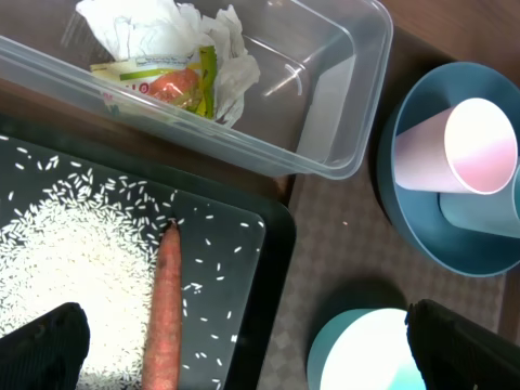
Say whether the arm needs to shift left or right to align with the pink cup.
[a] right [b] left
a
Say whether the arm needs to shift left or right to align with the carrot at (159, 373).
[a] left [b] right
a
how far ahead along the gripper direction is the pink cup
[a] 33.4 cm [b] 18.8 cm
b
find the forward offset of the carrot at (159, 373) from the fingertips along the tool axis
[a] 9.7 cm [b] 13.9 cm
a
up or down in the cam view to aim at the carrot at (159, 373)
[a] down [b] up
a
